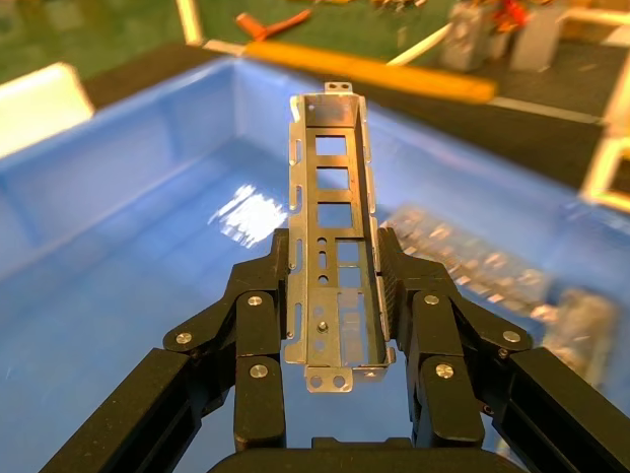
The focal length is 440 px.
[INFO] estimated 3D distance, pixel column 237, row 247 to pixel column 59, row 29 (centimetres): 376.1
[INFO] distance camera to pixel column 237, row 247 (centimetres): 30.8
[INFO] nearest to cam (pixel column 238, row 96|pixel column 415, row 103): pixel column 238, row 96
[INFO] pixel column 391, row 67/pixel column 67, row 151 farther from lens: pixel column 391, row 67
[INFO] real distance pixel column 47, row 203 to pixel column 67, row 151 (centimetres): 3.6
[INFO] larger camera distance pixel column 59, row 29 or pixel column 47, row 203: pixel column 59, row 29
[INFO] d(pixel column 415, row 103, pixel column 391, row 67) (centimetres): 10.9
